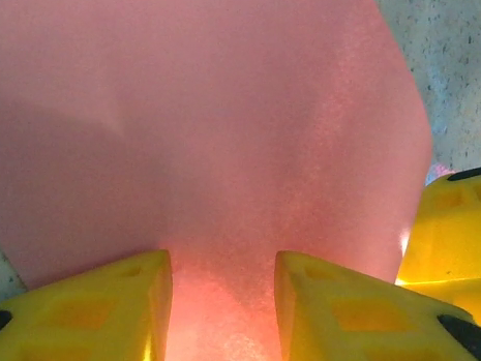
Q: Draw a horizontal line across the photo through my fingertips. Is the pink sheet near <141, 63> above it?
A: Yes.
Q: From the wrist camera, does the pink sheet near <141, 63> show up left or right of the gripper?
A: Left.
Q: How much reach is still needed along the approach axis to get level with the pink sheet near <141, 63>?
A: About 1.5 cm.
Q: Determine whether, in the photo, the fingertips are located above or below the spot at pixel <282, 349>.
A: Above.
